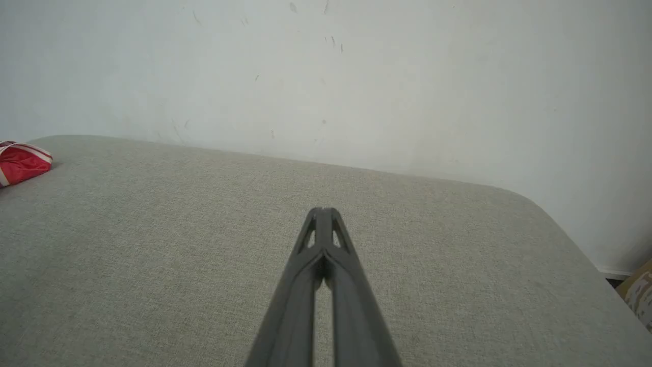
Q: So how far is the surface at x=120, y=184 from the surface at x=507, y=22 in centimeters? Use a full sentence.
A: The actual distance between the surface at x=120, y=184 and the surface at x=507, y=22 is close to 68.7 cm.
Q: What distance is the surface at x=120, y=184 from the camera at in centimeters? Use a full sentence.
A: The picture puts the surface at x=120, y=184 at a depth of 36.6 cm.
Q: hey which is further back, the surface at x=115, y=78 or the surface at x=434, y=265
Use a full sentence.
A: Depth comparison of the surface at x=115, y=78 and the surface at x=434, y=265: the farther is the surface at x=115, y=78.
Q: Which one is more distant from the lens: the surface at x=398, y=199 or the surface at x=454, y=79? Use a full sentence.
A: Of the surface at x=398, y=199 and the surface at x=454, y=79, the more distant from the viewpoint is the surface at x=454, y=79.
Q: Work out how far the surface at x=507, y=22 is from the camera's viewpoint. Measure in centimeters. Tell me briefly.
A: The surface at x=507, y=22 is at a depth of 42.7 cm.
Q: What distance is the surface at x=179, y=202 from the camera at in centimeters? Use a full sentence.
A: In this image, the depth of the surface at x=179, y=202 is roughly 34.0 cm.
